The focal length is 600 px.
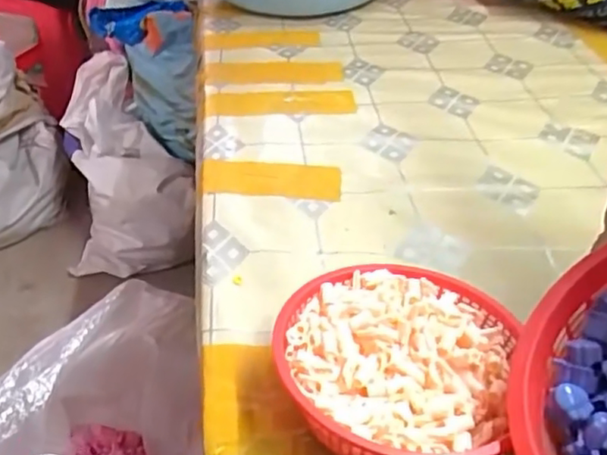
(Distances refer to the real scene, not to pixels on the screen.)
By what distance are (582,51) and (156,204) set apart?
0.784 meters

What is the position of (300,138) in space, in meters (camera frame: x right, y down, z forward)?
(-0.006, -0.087, 0.609)

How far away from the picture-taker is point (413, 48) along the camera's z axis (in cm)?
81.1

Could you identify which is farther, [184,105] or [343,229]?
[184,105]

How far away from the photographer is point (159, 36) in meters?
1.155

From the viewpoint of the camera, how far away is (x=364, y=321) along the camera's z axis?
0.348 m

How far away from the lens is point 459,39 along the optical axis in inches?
32.93

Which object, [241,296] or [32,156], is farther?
[32,156]

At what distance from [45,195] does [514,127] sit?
114.0 centimetres

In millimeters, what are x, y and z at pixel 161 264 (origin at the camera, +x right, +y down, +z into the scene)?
(-319, 83, 1311)

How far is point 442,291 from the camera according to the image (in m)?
0.387

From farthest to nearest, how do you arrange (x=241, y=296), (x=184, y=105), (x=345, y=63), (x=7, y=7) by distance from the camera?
(x=7, y=7), (x=184, y=105), (x=345, y=63), (x=241, y=296)

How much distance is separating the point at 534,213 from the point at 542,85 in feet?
0.859

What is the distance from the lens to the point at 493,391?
1.113 feet

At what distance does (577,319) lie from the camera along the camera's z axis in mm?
340

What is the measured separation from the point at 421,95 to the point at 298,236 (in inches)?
11.06

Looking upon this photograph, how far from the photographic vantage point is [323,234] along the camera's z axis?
1.612 ft

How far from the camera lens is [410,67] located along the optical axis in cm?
75.7

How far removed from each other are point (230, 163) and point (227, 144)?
0.099ft

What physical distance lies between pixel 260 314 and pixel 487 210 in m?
0.221

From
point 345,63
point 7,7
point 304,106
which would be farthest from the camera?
point 7,7

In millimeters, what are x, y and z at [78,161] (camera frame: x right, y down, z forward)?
(-504, -148, 1291)

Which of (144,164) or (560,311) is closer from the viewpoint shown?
(560,311)
